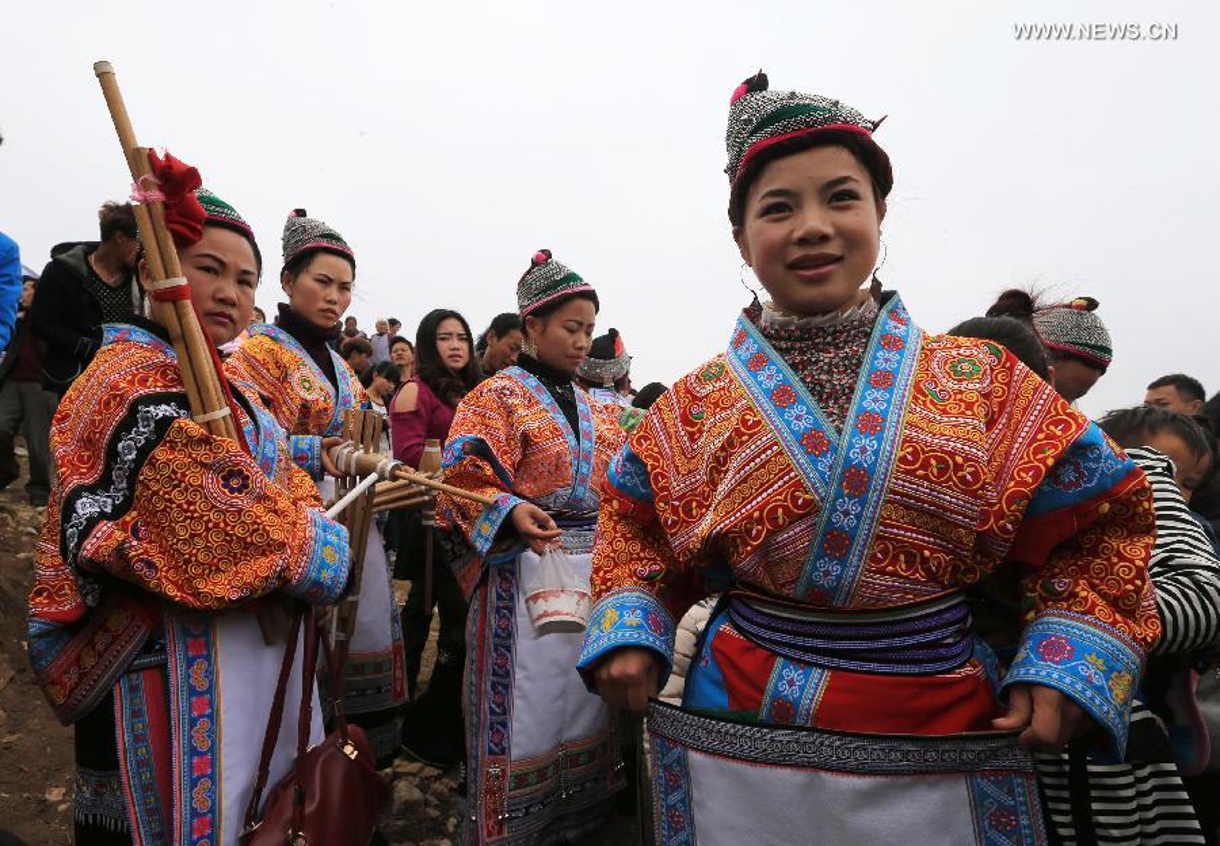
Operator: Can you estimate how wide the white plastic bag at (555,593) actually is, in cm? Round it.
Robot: 13 cm or so.
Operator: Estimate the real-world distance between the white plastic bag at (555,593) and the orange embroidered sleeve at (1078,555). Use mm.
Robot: Close to 986 mm.
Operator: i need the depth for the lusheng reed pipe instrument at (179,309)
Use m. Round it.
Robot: 1.33 m.
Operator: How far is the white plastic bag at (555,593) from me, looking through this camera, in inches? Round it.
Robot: The white plastic bag at (555,593) sits about 70 in away.
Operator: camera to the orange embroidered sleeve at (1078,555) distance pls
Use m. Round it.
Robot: Somewhere near 1.03 m.
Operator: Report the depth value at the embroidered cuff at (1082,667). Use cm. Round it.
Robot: The camera is 97 cm from the embroidered cuff at (1082,667).
